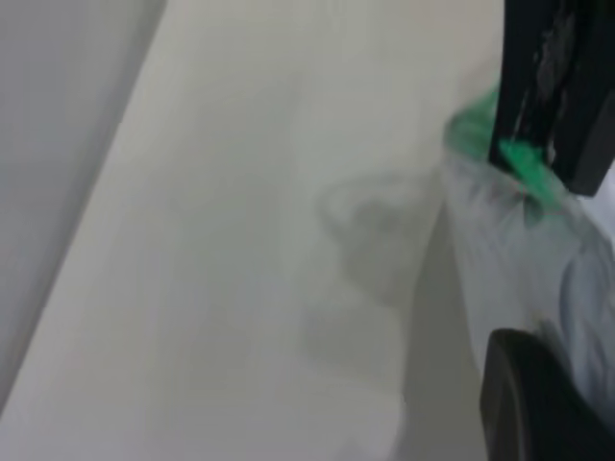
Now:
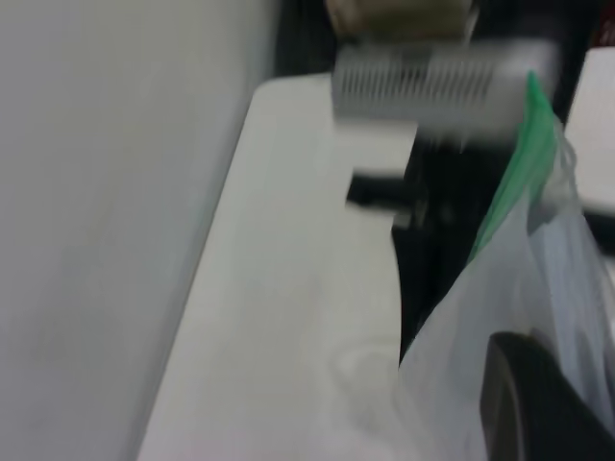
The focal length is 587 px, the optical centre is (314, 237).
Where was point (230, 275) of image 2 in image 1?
[188, 59]
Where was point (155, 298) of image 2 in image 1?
[88, 79]
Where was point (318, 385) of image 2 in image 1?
[292, 193]
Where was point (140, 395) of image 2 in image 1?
[68, 196]
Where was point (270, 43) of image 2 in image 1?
out of view
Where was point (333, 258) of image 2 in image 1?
[323, 43]
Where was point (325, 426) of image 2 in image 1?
[298, 240]
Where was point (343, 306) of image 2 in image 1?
[331, 101]
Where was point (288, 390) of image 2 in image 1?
[254, 197]
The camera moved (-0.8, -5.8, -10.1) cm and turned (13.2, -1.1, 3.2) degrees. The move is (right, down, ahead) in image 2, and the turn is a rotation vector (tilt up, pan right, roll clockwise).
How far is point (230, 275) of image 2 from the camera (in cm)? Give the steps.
In image 1: (188, 59)
Lens distortion: small
With the camera's turn undone = (188, 59) rotated by (-13.2, 1.1, -3.2) degrees = (199, 206)
Shift in y = 206 − 275 = -69 px
Pixels from centre = 206 − 237 = -31 px
Depth = (focal length × move down − pixels from centre × move ahead) ÷ shift = (587 × (-5.8) − (-31) × (-10.1)) ÷ (-69) = (-3404.6 − 313.1) ÷ (-69) = -3717.7 ÷ (-69) = 53.9 cm
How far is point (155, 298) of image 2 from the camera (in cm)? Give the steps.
In image 1: (88, 79)
Lens distortion: small
With the camera's turn undone = (88, 79) rotated by (-13.2, 1.1, -3.2) degrees = (103, 230)
Shift in y = 230 − 298 = -68 px
Pixels from centre = 230 − 237 = -7 px
Depth = (focal length × move down − pixels from centre × move ahead) ÷ shift = (587 × (-5.8) − (-7) × (-10.1)) ÷ (-68) = (-3404.6 − 70.7) ÷ (-68) = -3475.3 ÷ (-68) = 51.1 cm
